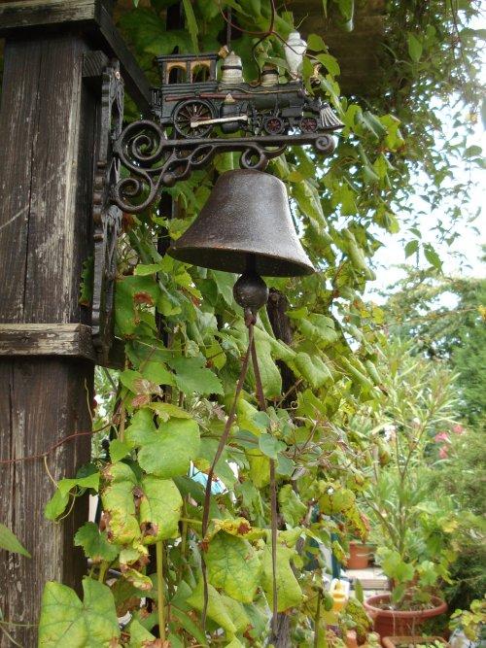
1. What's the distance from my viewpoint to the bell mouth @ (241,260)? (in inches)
42 inches
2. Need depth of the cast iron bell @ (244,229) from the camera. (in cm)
95 centimetres
